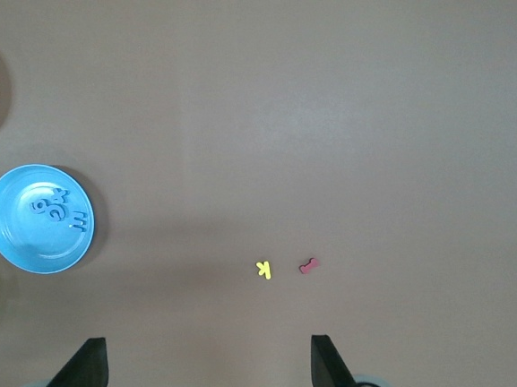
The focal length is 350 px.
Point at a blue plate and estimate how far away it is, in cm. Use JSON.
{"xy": [39, 217], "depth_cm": 63.0}
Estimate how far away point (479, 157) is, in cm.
59.6
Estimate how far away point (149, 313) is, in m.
0.661
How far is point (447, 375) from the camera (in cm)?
65.9
